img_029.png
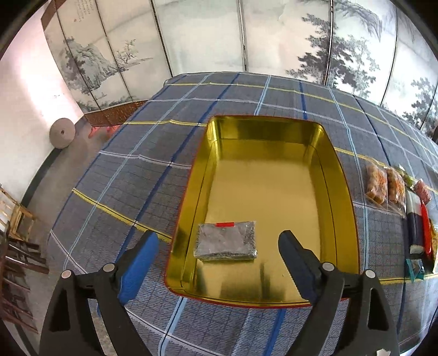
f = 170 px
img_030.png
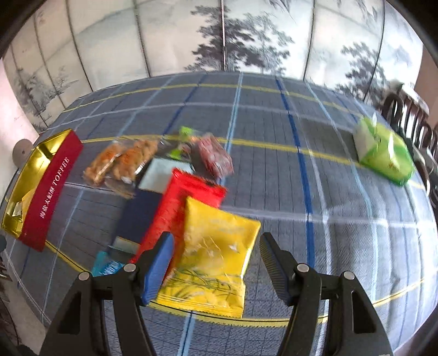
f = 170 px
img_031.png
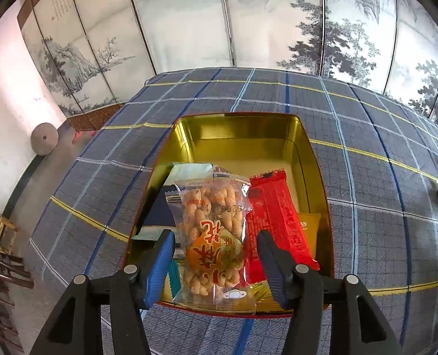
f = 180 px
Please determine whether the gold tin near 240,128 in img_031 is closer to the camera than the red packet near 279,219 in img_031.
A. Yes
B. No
B. No
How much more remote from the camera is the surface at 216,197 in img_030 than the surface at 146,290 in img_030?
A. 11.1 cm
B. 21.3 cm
A. 11.1 cm
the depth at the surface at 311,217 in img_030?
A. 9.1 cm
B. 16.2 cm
B. 16.2 cm
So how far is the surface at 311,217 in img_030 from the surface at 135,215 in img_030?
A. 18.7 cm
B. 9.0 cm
A. 18.7 cm
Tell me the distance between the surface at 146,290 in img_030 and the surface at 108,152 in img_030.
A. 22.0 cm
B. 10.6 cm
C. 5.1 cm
A. 22.0 cm
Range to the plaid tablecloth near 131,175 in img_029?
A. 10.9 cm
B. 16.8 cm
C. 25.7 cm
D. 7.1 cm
C. 25.7 cm
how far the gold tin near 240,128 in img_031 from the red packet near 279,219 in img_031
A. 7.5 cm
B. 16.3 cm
B. 16.3 cm
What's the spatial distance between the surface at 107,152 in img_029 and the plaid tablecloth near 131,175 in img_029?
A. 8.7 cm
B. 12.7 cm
B. 12.7 cm
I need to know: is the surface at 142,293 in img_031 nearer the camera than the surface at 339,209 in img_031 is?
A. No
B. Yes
B. Yes
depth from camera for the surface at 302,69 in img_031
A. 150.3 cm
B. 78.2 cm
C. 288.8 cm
B. 78.2 cm
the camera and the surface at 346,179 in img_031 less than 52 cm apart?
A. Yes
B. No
A. Yes
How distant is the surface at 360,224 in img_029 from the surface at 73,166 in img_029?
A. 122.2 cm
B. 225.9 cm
B. 225.9 cm
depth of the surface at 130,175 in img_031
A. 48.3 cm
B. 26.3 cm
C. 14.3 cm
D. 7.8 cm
B. 26.3 cm
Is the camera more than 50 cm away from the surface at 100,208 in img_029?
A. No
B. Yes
A. No
